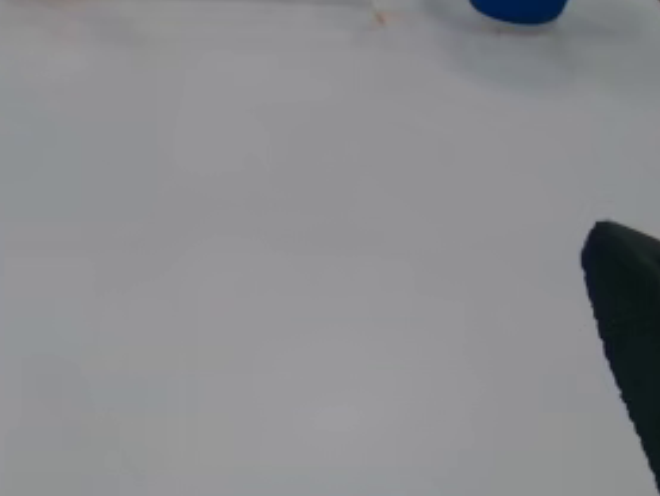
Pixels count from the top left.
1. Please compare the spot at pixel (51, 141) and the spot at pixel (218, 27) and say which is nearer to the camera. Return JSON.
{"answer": "spot at pixel (51, 141)"}
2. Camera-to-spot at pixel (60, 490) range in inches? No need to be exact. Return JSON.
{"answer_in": 9}
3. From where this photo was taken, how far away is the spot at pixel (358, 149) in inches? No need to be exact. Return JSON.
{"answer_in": 16}
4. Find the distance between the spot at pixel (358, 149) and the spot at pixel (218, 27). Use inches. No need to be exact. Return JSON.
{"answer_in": 6}
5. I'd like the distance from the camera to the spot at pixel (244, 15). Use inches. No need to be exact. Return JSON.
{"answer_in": 19}
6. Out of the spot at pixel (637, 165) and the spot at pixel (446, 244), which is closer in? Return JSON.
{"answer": "spot at pixel (446, 244)"}
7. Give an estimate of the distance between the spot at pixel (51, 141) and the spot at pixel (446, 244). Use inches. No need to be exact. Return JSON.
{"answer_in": 8}
